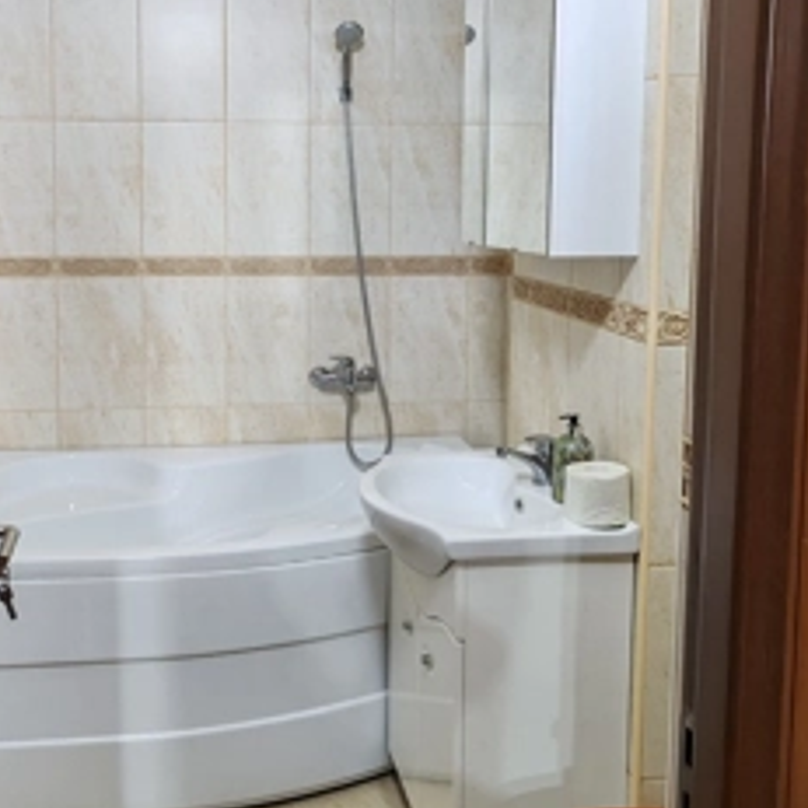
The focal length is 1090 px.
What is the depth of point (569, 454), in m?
2.073
